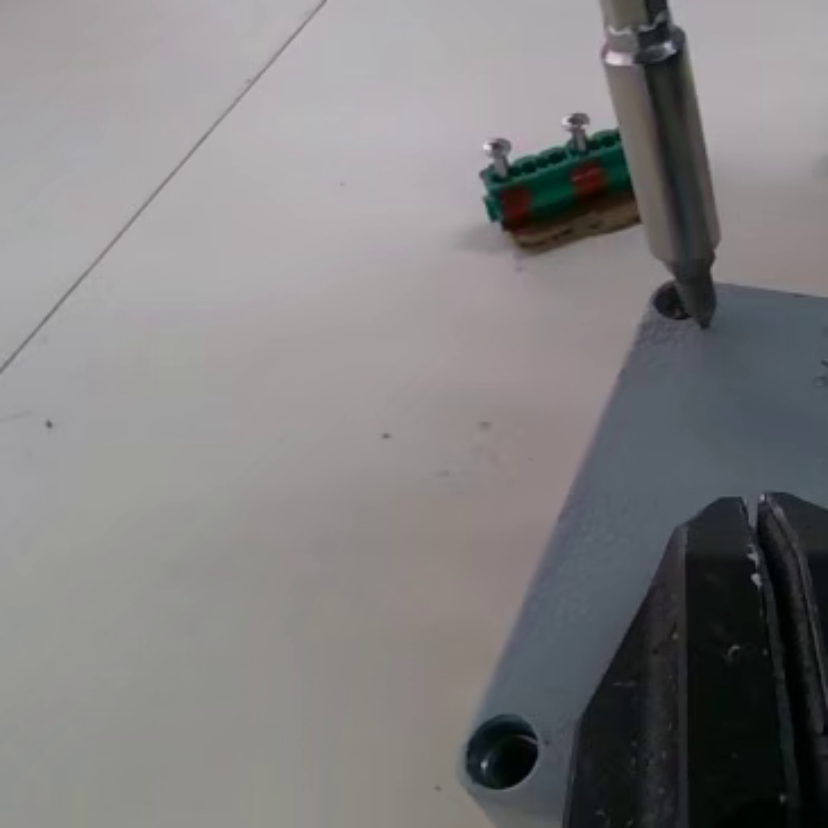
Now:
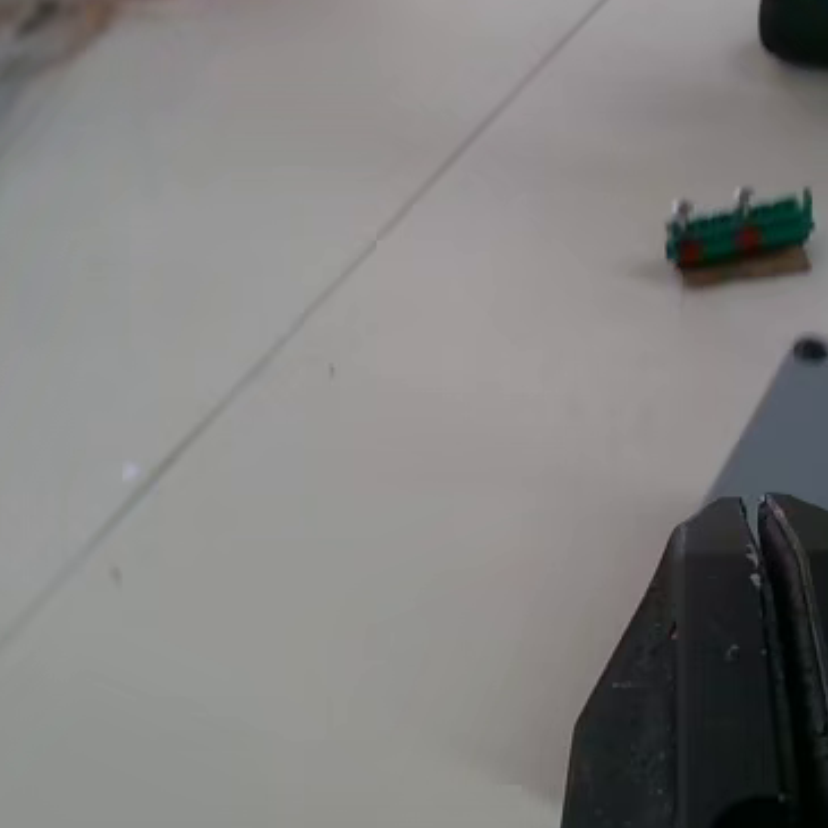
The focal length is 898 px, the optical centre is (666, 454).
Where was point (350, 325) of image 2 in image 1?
[77, 358]
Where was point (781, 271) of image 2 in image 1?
[638, 217]
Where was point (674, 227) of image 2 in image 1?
[492, 174]
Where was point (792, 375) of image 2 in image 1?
[660, 338]
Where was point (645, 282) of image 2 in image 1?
[466, 251]
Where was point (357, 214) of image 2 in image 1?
[85, 214]
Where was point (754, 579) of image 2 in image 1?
on the gripper
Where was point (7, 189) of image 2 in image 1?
out of view
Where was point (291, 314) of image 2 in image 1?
out of view
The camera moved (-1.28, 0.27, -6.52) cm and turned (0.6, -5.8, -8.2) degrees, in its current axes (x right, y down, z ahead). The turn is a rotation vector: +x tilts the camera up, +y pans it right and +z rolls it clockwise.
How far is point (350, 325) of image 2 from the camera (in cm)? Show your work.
In image 1: (77, 358)
Lens distortion: small
With the camera's turn undone = (77, 358) rotated by (-0.6, 5.8, 8.2) degrees = (217, 301)
Shift in x = 217 - 350 = -133 px
Pixels from centre = 217 - 666 = -449 px
Depth = (focal length × move right - pixels from centre × move ahead) / shift = (898 × (-1.28) - (-449) × (-6.52)) / (-133) = (-1149.44 - 2927.48) / (-133) = -4076.92 / (-133) = 30.7 cm
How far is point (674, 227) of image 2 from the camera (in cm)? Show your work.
In image 1: (492, 174)
Lens distortion: small
With the camera's turn undone = (492, 174) rotated by (-0.6, 5.8, 8.2) degrees = (625, 172)
Shift in y = 172 - 227 = -55 px
Pixels from centre = 172 - 454 = -282 px
Depth = (focal length × move down - pixels from centre × move ahead) / shift = (898 × 0.27 - (-282) × (-6.52)) / (-55) = (242.46 - 1838.64) / (-55) = -1596.18 / (-55) = 29.0 cm
